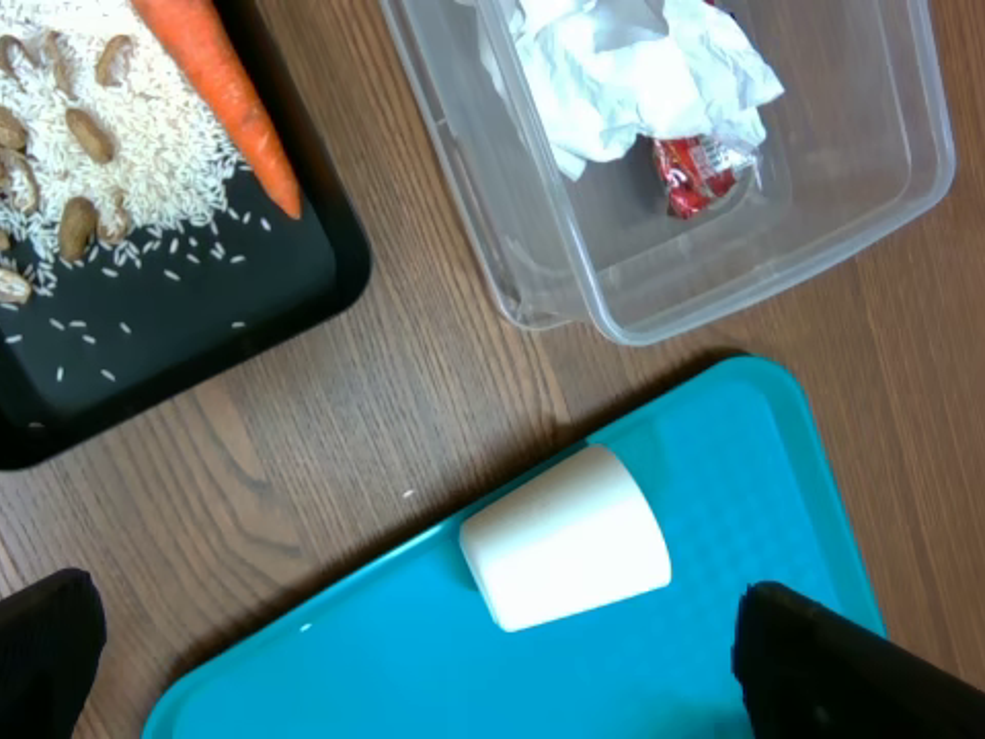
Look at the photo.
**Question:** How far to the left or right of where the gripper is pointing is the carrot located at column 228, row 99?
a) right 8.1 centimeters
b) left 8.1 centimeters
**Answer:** b

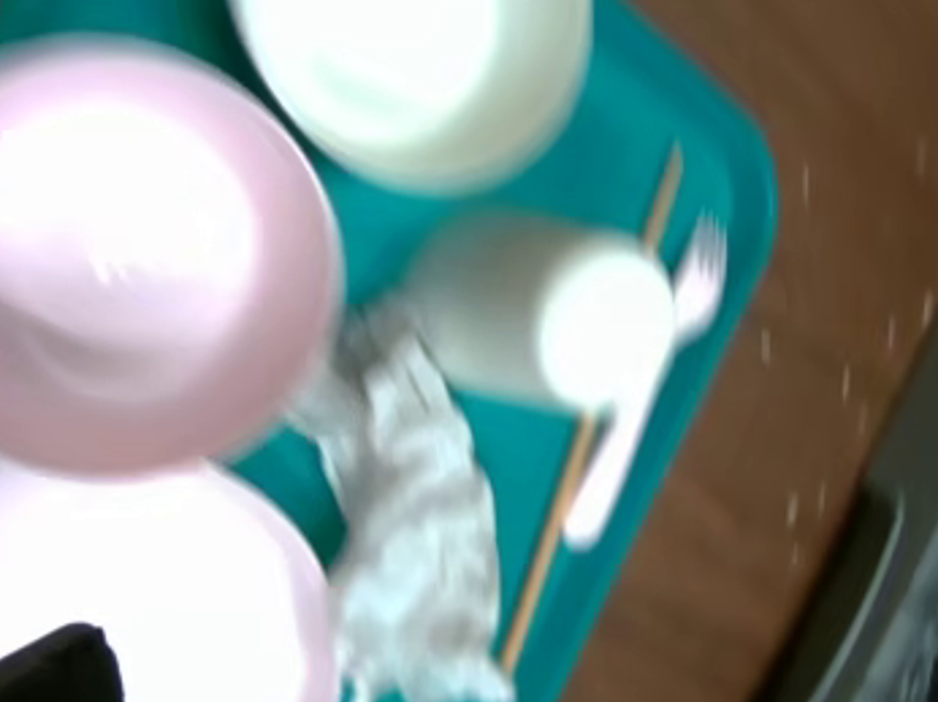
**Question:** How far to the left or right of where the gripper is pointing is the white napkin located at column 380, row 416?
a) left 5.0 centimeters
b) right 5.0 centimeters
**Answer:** a

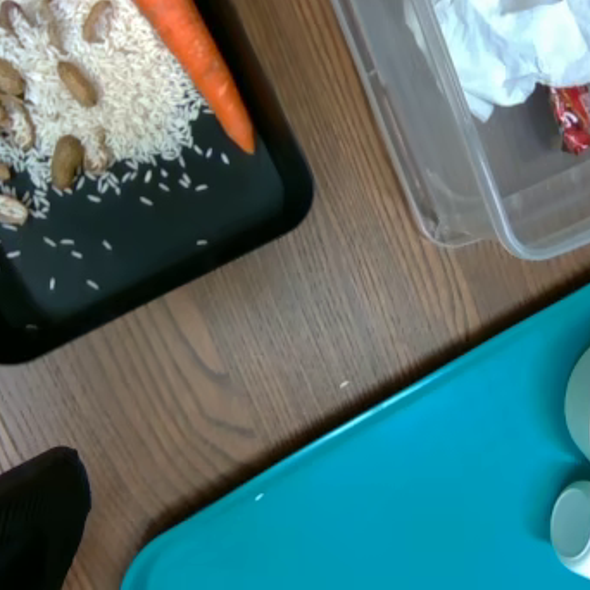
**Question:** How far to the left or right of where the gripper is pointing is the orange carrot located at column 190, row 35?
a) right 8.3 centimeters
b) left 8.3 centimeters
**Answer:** b

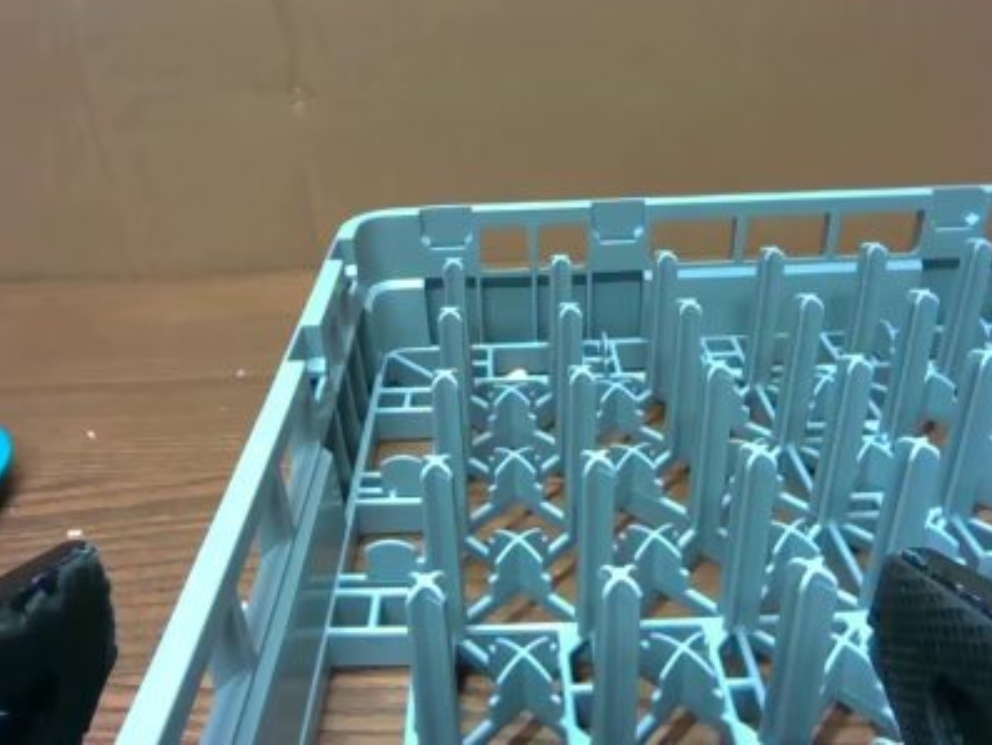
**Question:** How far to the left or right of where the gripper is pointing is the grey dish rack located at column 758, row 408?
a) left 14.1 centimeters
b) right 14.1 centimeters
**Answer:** b

